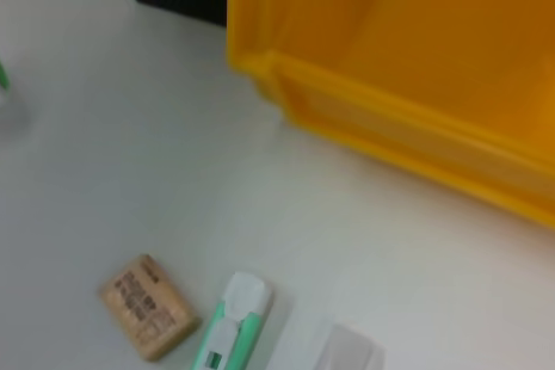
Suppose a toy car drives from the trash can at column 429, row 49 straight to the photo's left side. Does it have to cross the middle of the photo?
yes
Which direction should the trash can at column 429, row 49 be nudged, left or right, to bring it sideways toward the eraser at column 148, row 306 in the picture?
left
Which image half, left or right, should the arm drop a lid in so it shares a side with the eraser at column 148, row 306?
left
